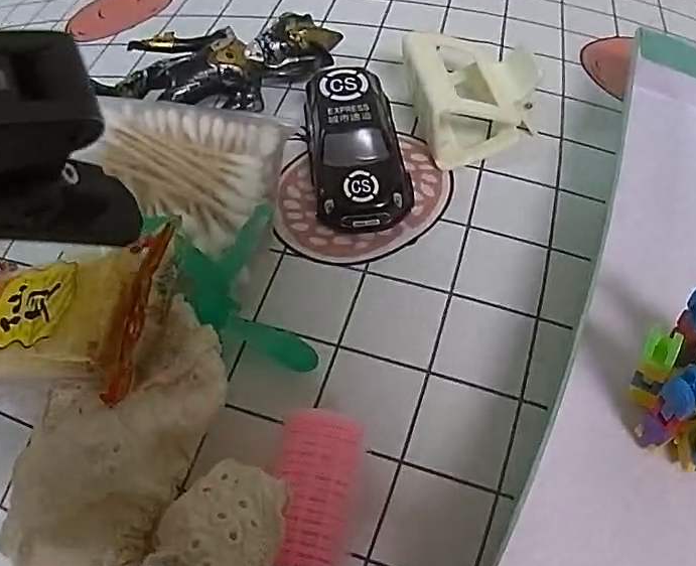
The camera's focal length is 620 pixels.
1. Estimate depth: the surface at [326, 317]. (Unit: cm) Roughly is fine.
The surface at [326, 317] sits about 20 centimetres away.
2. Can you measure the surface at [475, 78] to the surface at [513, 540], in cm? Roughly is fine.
Straight line: 16 centimetres.
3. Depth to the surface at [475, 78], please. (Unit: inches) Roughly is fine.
I'd estimate 9 inches.
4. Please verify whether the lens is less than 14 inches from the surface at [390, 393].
yes
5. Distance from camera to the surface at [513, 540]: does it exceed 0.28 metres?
no
